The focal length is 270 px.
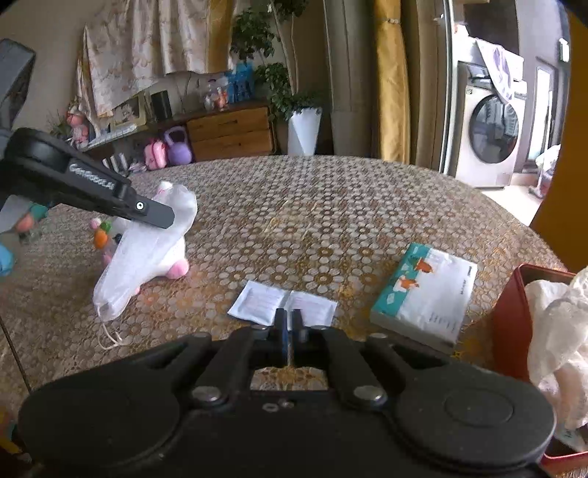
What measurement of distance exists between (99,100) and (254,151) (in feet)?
4.101

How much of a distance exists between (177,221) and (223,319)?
0.107 m

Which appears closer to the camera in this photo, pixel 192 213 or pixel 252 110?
pixel 192 213

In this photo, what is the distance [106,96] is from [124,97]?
6.33 inches

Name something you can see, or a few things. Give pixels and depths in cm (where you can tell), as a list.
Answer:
- white plush rabbit (173, 254)
- mask (147, 257): 20.0 cm
- small white sachet (283, 303)
- red tin box (515, 313): 16.8 cm

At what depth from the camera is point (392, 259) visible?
309 millimetres

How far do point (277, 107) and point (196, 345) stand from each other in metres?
1.623

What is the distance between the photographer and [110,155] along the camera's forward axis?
5.398 feet

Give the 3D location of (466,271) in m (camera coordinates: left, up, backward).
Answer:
(-0.188, -0.022, -0.245)

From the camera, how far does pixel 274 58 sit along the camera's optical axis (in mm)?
1412

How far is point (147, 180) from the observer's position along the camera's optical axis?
0.617 m

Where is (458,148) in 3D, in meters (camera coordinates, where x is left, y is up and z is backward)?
(-1.008, 0.611, -1.321)

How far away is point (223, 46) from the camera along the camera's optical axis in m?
1.330

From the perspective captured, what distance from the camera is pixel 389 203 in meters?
0.411

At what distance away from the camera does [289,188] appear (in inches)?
18.82

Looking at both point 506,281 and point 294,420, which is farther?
point 506,281

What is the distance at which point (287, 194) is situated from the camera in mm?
461
